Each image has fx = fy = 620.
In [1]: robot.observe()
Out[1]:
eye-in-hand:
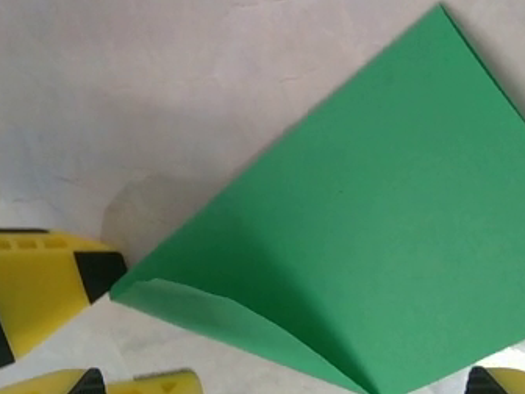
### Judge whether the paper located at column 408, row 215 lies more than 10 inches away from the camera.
No.

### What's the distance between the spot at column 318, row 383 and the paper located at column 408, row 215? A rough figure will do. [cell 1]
approx 3 inches

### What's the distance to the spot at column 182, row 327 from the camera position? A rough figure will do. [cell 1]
The camera is 11 inches from the spot at column 182, row 327.

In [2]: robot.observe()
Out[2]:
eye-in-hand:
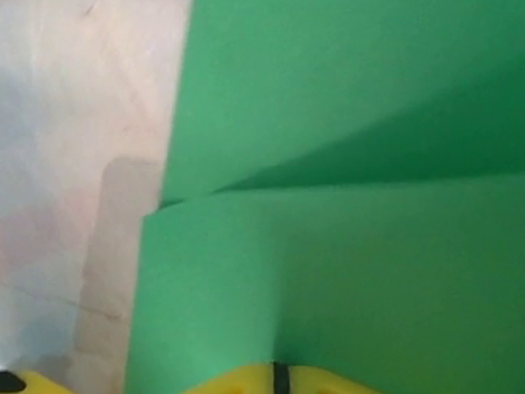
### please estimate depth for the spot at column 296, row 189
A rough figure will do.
3 inches from the camera.

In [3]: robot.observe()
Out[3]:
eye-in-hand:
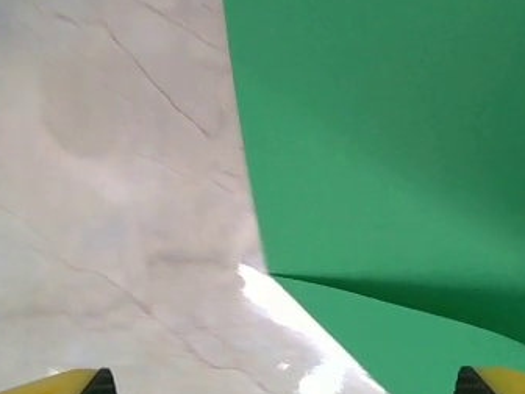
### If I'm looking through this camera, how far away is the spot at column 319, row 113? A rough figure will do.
It's roughly 7 inches from the lens.

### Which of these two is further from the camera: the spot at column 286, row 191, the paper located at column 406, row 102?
That would be the spot at column 286, row 191.

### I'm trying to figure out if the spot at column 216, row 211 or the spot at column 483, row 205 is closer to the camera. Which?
Should be the spot at column 483, row 205.

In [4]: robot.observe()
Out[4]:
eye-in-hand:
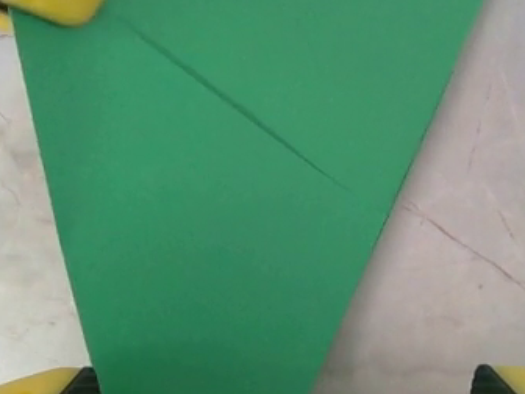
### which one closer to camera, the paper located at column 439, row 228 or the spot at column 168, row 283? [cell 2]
The paper located at column 439, row 228 is closer.

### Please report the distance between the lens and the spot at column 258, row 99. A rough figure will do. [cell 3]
The spot at column 258, row 99 sits about 7 inches away.

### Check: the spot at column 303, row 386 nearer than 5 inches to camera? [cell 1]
No.

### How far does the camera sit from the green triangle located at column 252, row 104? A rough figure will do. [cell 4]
That's 5 inches.

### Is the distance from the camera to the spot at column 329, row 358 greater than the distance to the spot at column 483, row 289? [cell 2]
Yes.

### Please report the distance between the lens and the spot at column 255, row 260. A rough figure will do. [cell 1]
About 9 inches.

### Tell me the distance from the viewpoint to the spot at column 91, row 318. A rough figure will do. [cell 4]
About 4 inches.

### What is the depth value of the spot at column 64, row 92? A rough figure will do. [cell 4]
I'd say 4 inches.

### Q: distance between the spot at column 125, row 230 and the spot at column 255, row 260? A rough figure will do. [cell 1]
It comes to 3 inches.

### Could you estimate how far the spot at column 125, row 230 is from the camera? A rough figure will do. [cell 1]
11 inches or so.

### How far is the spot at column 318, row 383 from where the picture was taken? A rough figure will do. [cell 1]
Depth: 9 inches.

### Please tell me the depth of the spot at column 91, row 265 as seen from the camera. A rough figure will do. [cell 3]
The spot at column 91, row 265 sits about 9 inches away.

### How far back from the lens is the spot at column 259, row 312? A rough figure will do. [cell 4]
That's 5 inches.

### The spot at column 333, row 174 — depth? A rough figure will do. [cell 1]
It's about 8 inches away.

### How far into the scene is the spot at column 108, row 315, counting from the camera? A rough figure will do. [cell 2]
The depth is 5 inches.

